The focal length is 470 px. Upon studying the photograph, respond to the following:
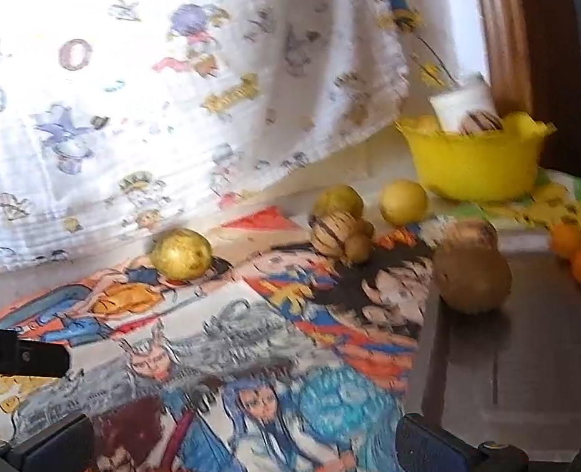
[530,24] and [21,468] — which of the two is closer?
[21,468]

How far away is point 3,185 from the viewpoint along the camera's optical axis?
399mm

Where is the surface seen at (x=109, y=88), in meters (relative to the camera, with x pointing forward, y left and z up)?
(0.426, 0.175, 0.152)

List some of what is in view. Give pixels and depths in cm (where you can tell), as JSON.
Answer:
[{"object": "brown kiwi", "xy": [472, 281], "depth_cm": 32.3}, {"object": "striped fruit", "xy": [467, 235]}, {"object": "metal tray", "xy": [570, 374], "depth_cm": 25.2}]

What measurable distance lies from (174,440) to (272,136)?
15.57 inches

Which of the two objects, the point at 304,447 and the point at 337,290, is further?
the point at 337,290

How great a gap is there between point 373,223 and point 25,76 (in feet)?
1.357

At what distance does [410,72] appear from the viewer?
0.636m

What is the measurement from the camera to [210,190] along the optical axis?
1.699 ft

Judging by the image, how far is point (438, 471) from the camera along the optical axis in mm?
95

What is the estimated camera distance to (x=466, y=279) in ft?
1.066

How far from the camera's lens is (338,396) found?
0.272 metres

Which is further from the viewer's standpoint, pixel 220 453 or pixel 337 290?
pixel 337 290

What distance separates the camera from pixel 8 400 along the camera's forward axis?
27.3 cm

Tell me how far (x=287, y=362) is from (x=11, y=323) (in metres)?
0.294

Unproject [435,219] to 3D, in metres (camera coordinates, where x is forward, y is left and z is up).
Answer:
(0.536, -0.171, 0.022)

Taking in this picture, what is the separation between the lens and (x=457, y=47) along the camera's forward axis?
71.0 centimetres

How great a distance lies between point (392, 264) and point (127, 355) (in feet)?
0.847
